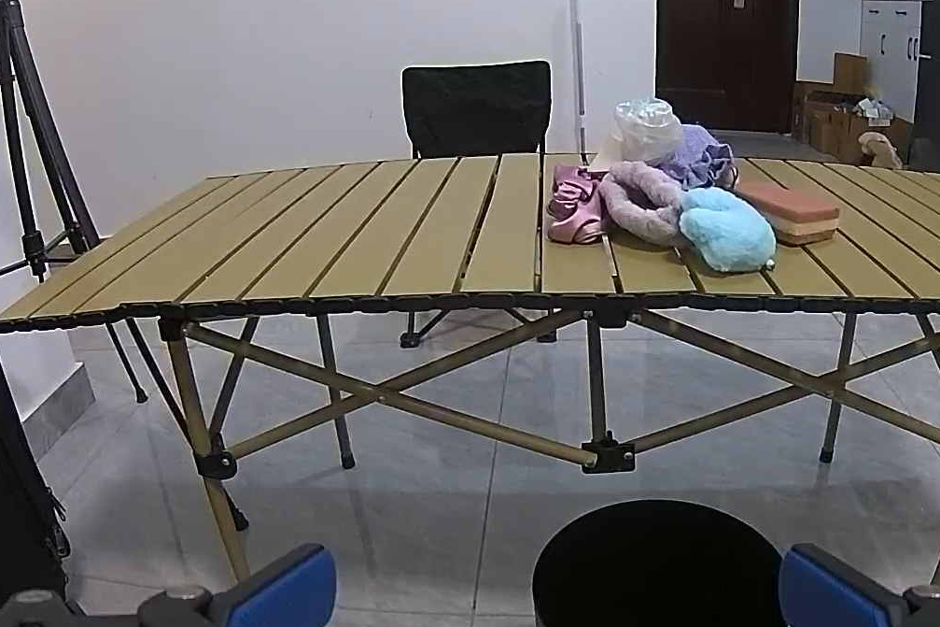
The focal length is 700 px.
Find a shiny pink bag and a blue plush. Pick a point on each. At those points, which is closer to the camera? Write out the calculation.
Shiny pink bag: pixel (573, 205), depth ≈ 59.7 cm
Blue plush: pixel (727, 228), depth ≈ 52.1 cm
Compare the depths: 52.1 < 59.7
Closer: blue plush
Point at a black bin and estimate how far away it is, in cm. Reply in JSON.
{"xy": [657, 611], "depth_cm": 69.2}
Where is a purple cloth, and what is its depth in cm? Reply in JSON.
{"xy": [704, 149], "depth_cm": 60.1}
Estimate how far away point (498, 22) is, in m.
1.911
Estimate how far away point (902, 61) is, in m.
3.394
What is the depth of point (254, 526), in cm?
101.0
